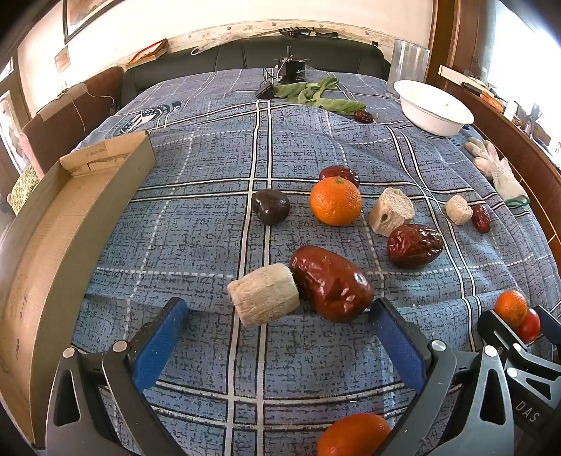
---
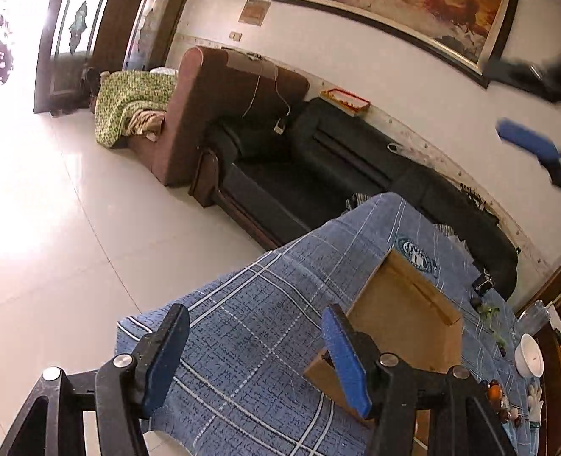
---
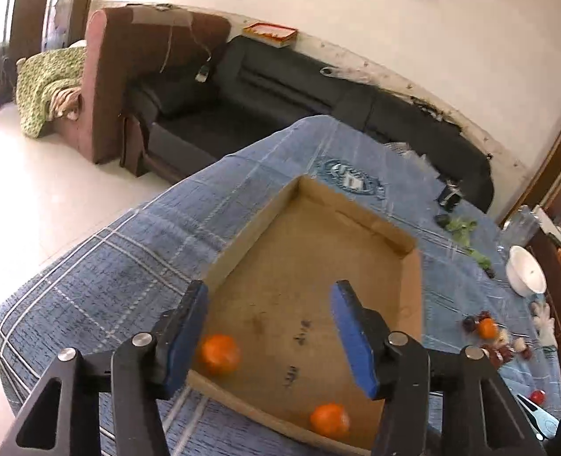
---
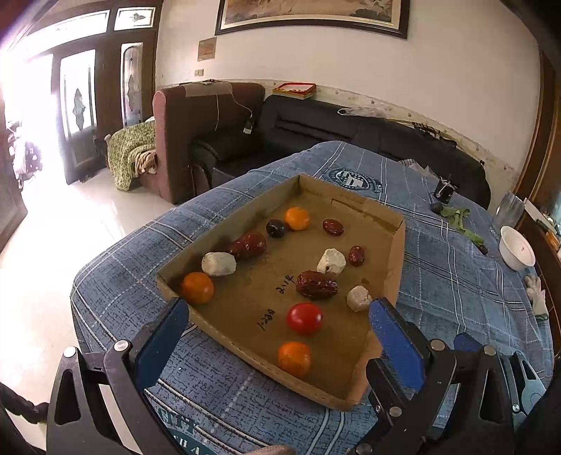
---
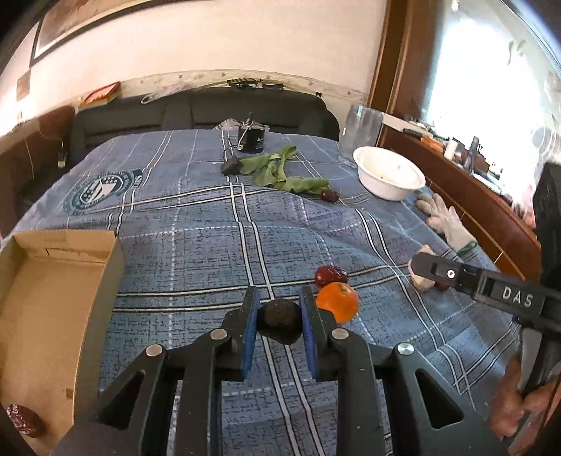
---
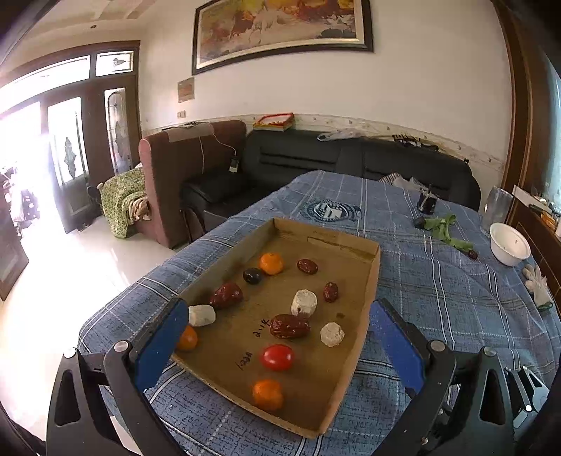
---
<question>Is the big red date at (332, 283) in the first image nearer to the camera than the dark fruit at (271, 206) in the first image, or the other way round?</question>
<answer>The big red date.</answer>
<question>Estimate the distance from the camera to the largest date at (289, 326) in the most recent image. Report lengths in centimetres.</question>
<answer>21.8 cm.</answer>
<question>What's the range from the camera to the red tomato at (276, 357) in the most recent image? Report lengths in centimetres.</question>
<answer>18.3 cm.</answer>
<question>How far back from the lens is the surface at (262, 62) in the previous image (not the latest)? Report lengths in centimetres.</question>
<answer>106.3 cm.</answer>
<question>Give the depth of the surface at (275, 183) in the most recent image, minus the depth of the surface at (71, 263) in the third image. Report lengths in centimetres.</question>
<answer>137.2 cm.</answer>
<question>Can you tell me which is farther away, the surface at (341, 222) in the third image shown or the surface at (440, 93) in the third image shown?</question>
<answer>The surface at (440, 93) in the third image shown.</answer>
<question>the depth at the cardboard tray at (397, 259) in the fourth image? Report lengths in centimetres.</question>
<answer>25.2 cm.</answer>
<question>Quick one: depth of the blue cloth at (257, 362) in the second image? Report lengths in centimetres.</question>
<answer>21.2 cm.</answer>
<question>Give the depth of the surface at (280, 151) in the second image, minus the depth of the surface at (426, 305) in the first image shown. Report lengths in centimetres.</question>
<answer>147.0 cm.</answer>
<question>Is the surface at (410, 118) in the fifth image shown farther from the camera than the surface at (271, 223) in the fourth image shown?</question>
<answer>Yes.</answer>
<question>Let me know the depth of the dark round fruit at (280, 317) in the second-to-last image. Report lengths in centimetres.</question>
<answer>9.6 cm.</answer>
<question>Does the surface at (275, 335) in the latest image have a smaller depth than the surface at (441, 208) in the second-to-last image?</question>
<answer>Yes.</answer>
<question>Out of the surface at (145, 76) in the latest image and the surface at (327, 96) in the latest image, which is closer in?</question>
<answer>The surface at (327, 96) in the latest image.</answer>
